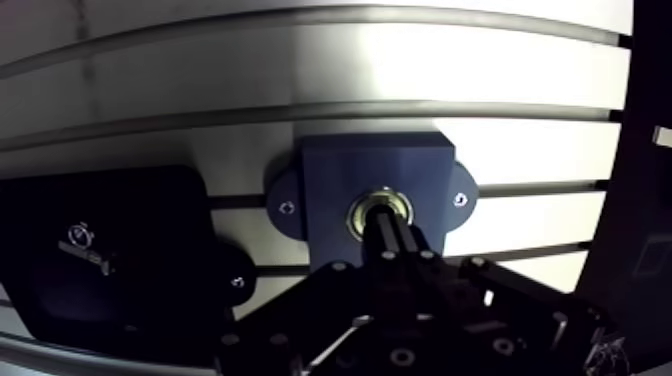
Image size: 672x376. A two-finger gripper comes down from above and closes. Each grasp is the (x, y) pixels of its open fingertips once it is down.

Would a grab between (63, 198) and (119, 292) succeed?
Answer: Yes

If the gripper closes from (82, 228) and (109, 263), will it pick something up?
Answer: No

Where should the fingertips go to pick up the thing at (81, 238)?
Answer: [[65, 198], [117, 291]]

